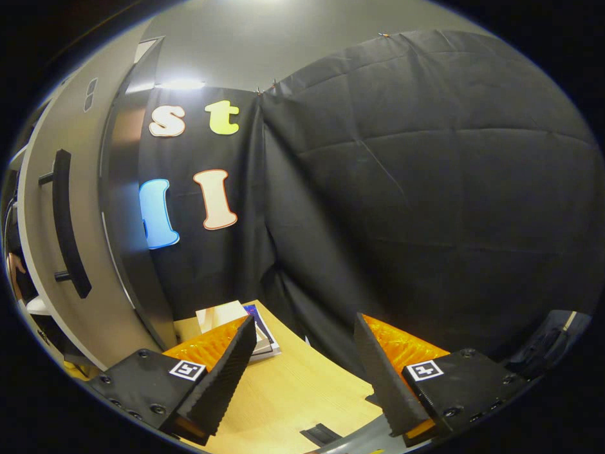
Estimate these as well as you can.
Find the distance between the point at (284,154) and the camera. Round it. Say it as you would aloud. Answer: ninety-five centimetres
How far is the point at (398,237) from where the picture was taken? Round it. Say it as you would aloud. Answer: fifty-eight centimetres
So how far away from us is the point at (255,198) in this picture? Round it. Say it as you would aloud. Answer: one hundred five centimetres
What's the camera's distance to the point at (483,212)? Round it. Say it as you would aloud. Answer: thirty-eight centimetres
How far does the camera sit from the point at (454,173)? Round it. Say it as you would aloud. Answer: forty-two centimetres
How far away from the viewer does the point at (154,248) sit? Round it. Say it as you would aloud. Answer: sixty-four centimetres
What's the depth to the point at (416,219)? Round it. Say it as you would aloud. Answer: fifty-three centimetres
